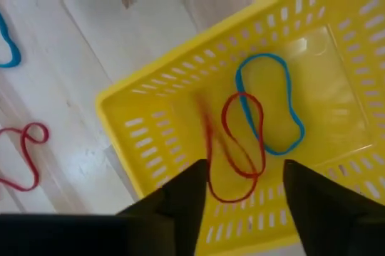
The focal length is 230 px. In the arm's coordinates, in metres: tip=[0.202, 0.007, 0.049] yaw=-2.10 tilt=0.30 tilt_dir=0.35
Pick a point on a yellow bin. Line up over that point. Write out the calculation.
Yellow bin: at (117, 107)
Going straight down, the gripper lands at: (258, 141)
Gap right in the image ≈ -0.078 m
Gap up in the image ≈ 0.026 m
Image right, in the arm's axes = (cos(yaw), sin(yaw)) = (cos(-2.10), sin(-2.10)) = (-0.505, -0.863)
Image up, in the arm's axes = (-sin(yaw), cos(yaw)) = (0.863, -0.505)
Move = gap right × image right + gap up × image up = -0.078 × (-0.505, -0.863) + 0.026 × (0.863, -0.505) = (0.062, 0.054) m
New position = tip + move = (0.202, 0.007) + (0.062, 0.054) = (0.264, 0.061) m
Distance to move = √(0.062² + 0.054²) = 0.082 m
Already lined up (within 0.02 m)? 0.082 ≥ 0.02, so no
